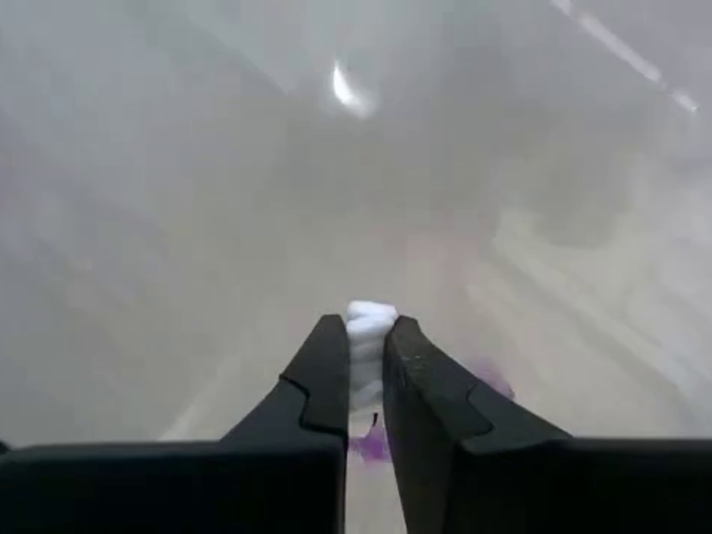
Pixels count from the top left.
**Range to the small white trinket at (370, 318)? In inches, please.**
Roughly 4.2 in.

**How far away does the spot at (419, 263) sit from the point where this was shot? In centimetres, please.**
Approximately 15.4 cm.

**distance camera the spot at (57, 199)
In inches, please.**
6.5 in or so.

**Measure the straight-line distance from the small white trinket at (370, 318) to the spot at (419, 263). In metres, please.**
roughly 0.052 m

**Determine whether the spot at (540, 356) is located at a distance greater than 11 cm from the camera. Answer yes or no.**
yes

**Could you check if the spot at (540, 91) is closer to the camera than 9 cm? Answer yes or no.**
no

